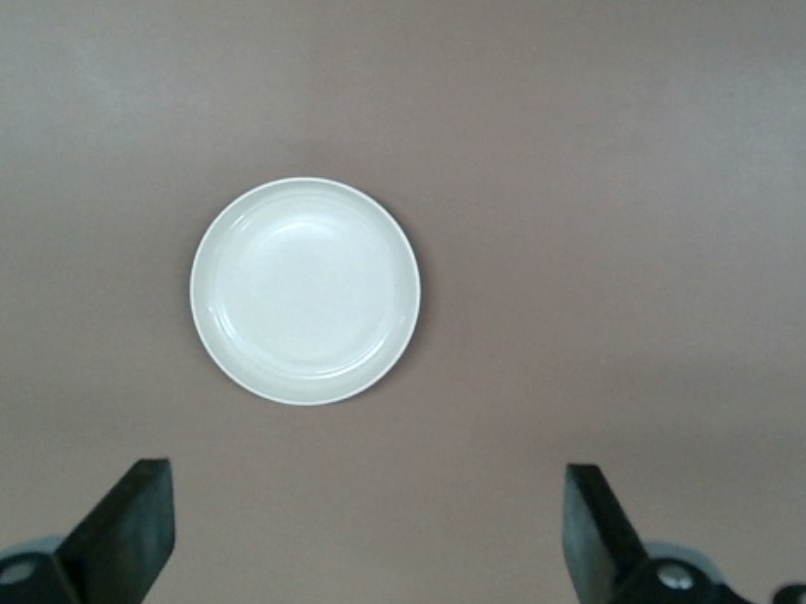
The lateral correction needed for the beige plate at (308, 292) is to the left.
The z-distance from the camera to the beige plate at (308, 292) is 60.0cm.
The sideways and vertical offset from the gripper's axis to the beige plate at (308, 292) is 8.4cm to the left and 4.2cm down.
